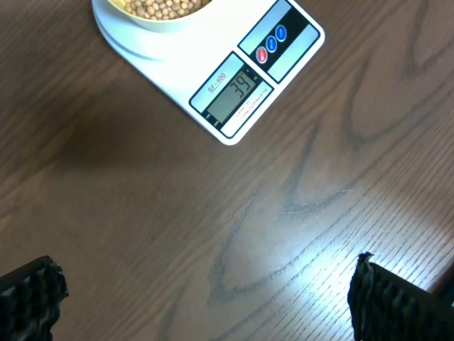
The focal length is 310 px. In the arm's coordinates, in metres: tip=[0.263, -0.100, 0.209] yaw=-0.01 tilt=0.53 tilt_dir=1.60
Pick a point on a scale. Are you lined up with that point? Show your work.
Scale: at (221, 64)
Where the gripper would land: (212, 220)
Error right in the image ≈ 0.009 m
Error up in the image ≈ 0.151 m
Image right, in the arm's axes = (cos(yaw), sin(yaw)) = (cos(-0.01), sin(-0.01)) = (1.000, -0.010)
Image up, in the arm's axes = (-sin(yaw), cos(yaw)) = (0.010, 1.000)
Move = error right × image right + error up × image up = 0.009 × (1.000, -0.010) + 0.151 × (0.010, 1.000) = (0.011, 0.151) m
Target = tip + move = (0.263, -0.100) + (0.011, 0.151) = (0.274, 0.051) m
Length of the move = √(0.011² + 0.151²) = 0.151 m
Lined up (within 0.02 m)? 0.151 ≥ 0.02, so no
